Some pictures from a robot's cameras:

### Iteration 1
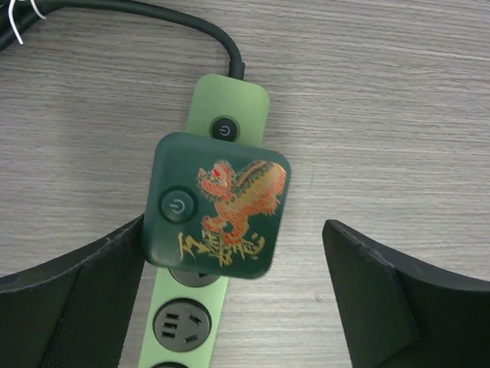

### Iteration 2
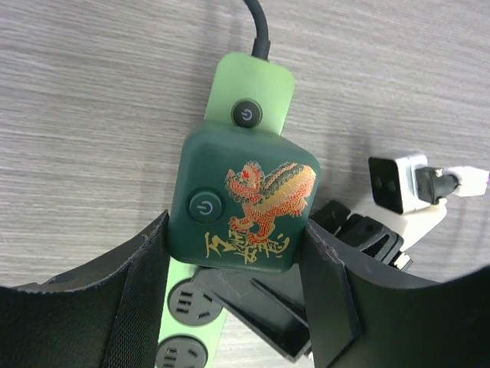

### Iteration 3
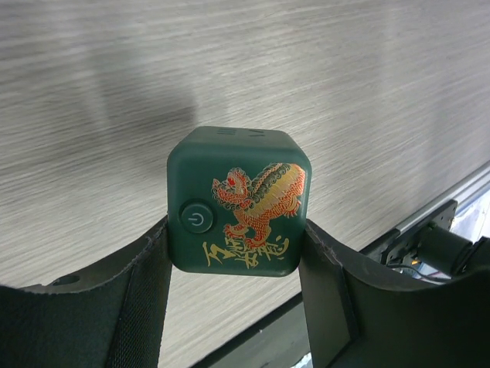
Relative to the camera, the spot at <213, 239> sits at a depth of 12.2 cm.
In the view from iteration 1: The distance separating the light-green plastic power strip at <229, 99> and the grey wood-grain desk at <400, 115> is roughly 13.1 cm.
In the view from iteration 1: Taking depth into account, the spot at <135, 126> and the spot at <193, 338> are 14.5 cm apart.
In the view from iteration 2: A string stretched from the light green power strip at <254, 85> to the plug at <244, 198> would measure 7.4 cm.
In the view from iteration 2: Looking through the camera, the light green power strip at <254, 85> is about 16.5 cm away.
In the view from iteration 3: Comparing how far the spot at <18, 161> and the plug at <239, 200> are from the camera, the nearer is the plug at <239, 200>.
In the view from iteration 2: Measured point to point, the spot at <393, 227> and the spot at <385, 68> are 13.8 cm apart.
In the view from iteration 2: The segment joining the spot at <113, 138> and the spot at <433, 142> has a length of 27.9 cm.
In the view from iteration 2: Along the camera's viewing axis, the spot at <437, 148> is 28.5 cm out.
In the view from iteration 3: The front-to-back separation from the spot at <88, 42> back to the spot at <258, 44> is 5.4 cm.
